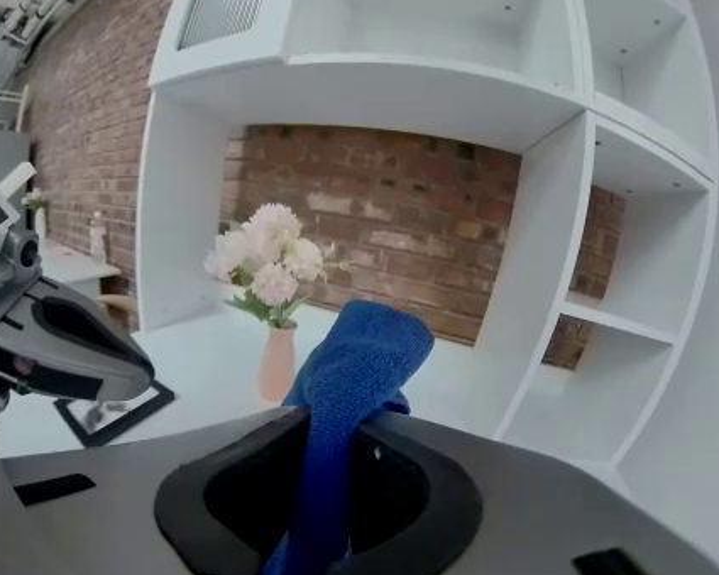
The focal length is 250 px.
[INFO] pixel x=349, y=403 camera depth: 9.3 cm
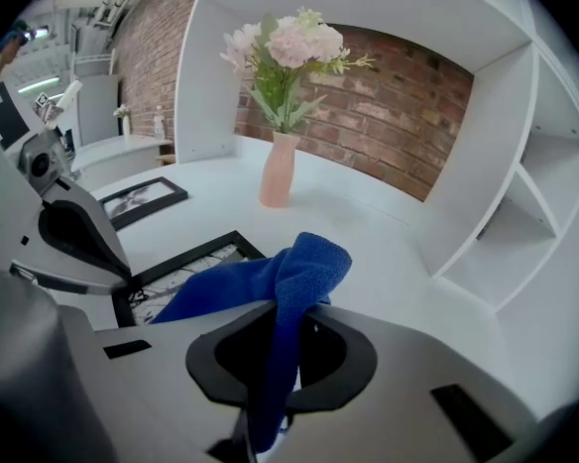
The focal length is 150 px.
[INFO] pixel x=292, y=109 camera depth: 17.4 cm
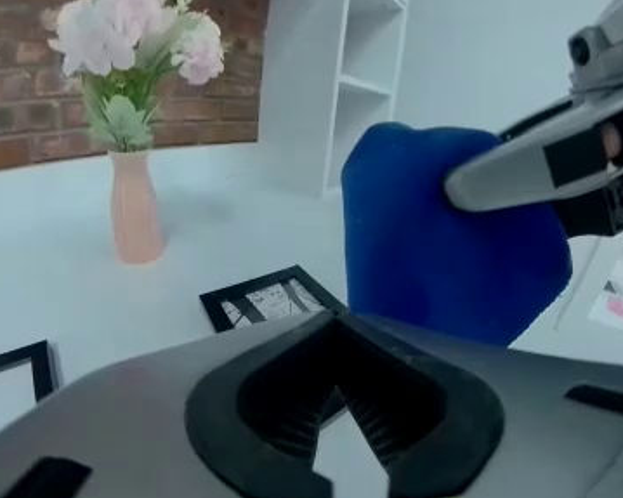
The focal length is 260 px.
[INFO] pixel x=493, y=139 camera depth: 11.3 cm
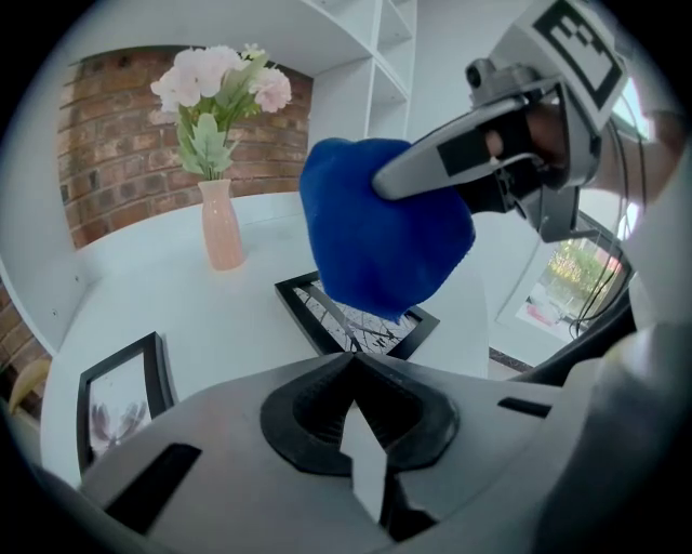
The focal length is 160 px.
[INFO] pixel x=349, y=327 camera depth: 14.6 cm
